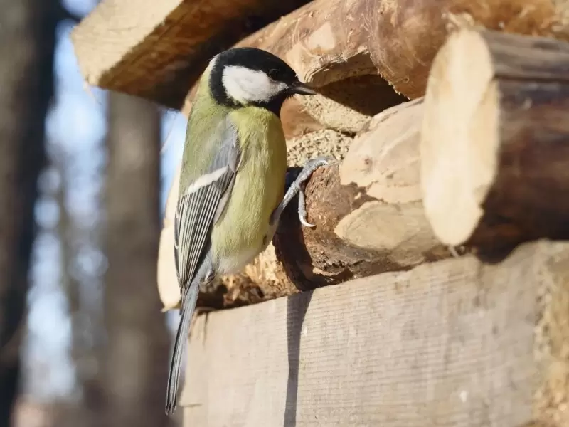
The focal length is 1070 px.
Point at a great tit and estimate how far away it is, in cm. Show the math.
Position in the image: (231, 176)
Endpoints: (174, 409), (262, 50)
Apparent size = √((262 − 174)² + (409 − 50)²) = 370 px
Actual size ≈ 13.0 cm
Depth = focal length × actual size / apparent size = 1070 × 13.0 / 370 = 37.6 cm
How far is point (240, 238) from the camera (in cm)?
36.9
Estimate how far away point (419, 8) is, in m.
0.296
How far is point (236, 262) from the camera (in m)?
0.375
